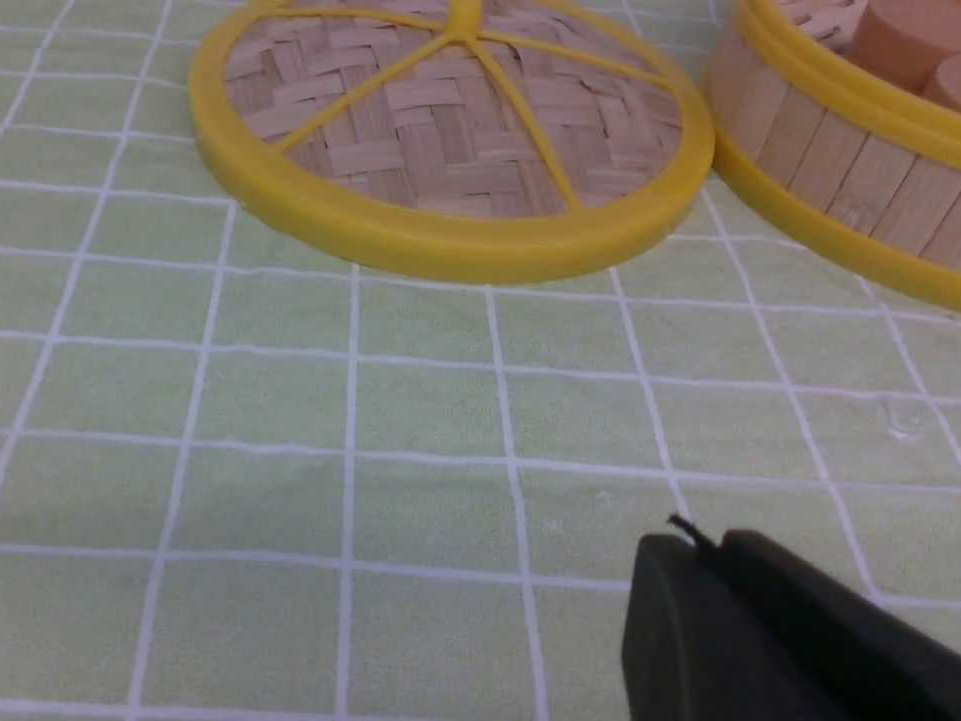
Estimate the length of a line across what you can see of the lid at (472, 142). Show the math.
Physical span ~ 20.7 cm
Edges: (198, 142), (712, 142)
Span in pixels = 712 - 198 = 514 px
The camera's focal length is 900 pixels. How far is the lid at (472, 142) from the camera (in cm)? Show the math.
Distance from the camera = focal length * physical span / span in pixels = 900 * 20.7 / 514 = 36.2 cm
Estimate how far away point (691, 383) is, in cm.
29.5
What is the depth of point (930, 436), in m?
0.288
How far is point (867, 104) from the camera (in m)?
0.316
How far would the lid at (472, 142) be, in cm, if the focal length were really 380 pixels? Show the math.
Distance from the camera = focal length * physical span / span in pixels = 380 * 20.7 / 514 = 15.3 cm
